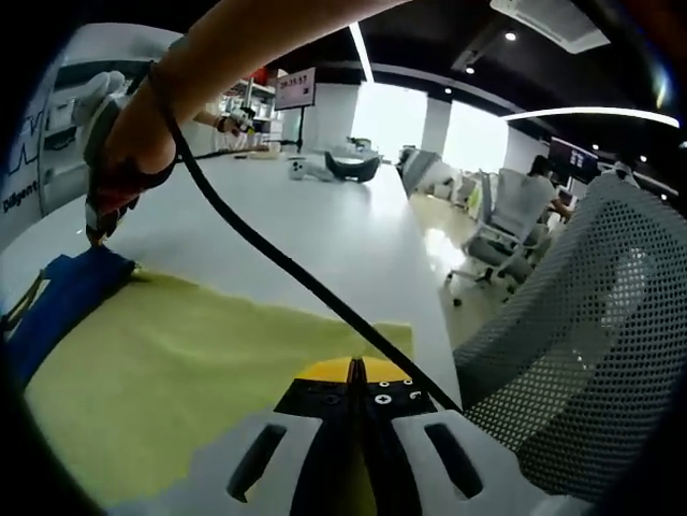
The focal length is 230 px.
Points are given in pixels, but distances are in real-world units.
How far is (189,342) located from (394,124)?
18.737 feet

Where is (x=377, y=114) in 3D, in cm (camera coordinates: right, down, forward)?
(67.8, -341.7, 466.6)

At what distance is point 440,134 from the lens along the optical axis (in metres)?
4.564

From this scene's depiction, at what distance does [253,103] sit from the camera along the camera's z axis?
2.997 m

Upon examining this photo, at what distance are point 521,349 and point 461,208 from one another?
4.762 metres

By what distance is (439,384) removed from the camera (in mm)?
113

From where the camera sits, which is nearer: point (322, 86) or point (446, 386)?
point (446, 386)

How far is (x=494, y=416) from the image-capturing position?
98mm

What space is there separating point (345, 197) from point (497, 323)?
40.3 cm

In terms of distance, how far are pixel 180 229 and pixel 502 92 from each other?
18.874 feet

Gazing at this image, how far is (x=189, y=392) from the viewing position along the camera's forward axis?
0.080m

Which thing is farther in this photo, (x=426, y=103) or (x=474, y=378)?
(x=426, y=103)

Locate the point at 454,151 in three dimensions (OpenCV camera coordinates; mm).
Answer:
(2537, -2552, 4630)

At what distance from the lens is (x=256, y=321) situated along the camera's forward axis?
0.137 metres

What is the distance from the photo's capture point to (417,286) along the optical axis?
0.206 m

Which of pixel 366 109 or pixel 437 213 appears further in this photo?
pixel 366 109

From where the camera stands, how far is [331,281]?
0.195 m
